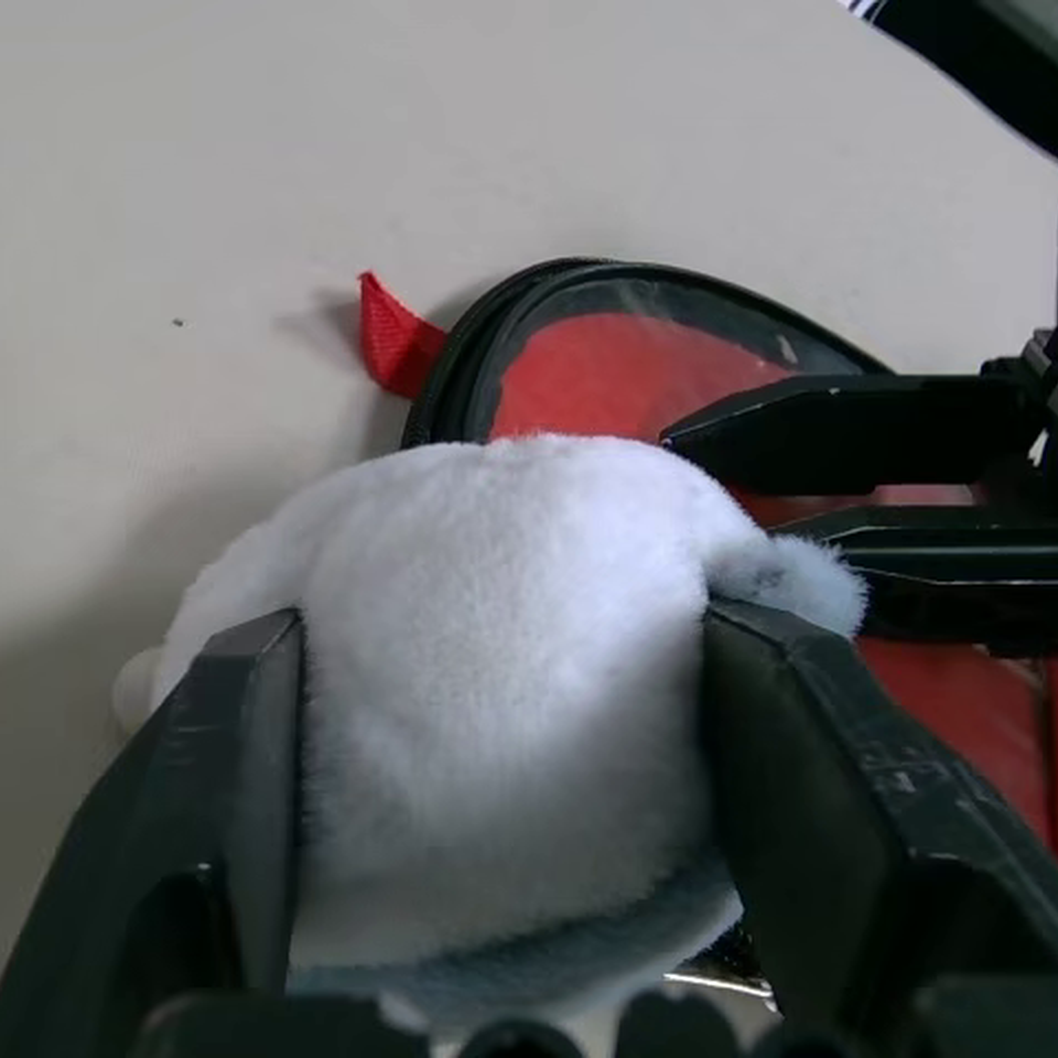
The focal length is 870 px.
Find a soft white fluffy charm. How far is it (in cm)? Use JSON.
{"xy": [508, 854], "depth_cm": 8.0}
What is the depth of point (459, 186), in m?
0.22
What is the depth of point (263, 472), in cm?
15.4
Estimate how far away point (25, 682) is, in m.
0.12
